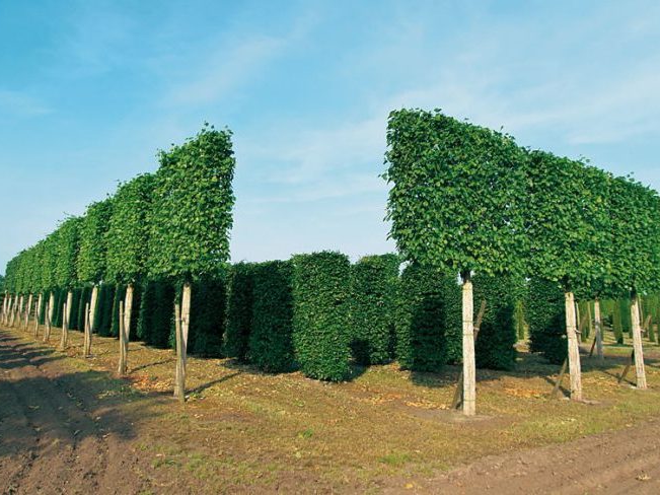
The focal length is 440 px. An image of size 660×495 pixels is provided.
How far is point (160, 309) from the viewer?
21.7 m

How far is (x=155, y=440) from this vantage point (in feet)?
23.6

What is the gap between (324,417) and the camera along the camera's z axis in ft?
30.0

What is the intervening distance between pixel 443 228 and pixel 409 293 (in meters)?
7.52

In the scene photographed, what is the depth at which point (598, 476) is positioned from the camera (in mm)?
6099

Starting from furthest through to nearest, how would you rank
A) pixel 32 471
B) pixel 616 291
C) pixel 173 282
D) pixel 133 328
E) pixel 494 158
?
pixel 133 328, pixel 173 282, pixel 616 291, pixel 494 158, pixel 32 471

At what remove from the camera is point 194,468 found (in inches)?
237

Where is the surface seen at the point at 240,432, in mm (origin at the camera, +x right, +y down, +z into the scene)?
(-1564, 3253, 7798)

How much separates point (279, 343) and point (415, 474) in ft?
30.0

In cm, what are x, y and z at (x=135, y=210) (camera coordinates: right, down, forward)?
(-671, -128, 1538)

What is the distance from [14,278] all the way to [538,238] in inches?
1735

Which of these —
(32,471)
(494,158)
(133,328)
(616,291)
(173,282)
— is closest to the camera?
(32,471)

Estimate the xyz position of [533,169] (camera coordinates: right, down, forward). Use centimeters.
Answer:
(505, -192, 1087)

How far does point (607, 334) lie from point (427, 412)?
38113 mm

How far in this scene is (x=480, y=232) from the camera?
9568mm

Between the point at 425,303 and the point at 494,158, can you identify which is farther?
the point at 425,303

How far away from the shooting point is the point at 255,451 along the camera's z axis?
22.2ft

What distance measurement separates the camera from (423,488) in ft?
18.2

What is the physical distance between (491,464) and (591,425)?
368cm

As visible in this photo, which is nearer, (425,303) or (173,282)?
(425,303)

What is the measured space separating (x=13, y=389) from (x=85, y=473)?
7.48 m

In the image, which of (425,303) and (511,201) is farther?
(425,303)

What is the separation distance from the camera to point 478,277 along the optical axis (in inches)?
678
